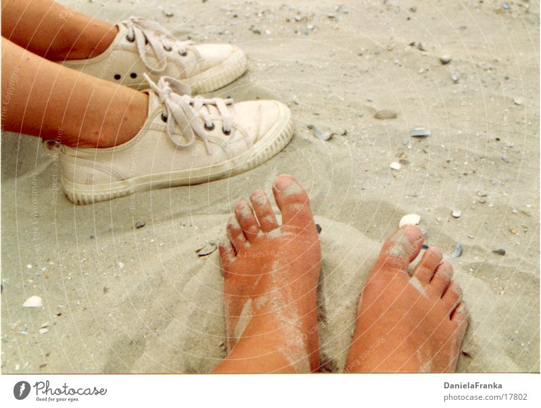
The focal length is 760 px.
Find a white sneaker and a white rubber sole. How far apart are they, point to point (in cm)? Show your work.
White sneaker: pixel (177, 145), depth ≈ 81.3 cm
White rubber sole: pixel (185, 176), depth ≈ 82.2 cm
Difference across the image ≈ 3.3 cm
Depth difference = 82.2 − 81.3 = 0.9 cm
Straight-line distance = √(difference across the image² + depth difference²) = √(3.3² + 0.9²) = 3.4 cm
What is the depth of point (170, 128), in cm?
80.5
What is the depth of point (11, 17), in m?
0.81
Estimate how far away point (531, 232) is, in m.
0.78
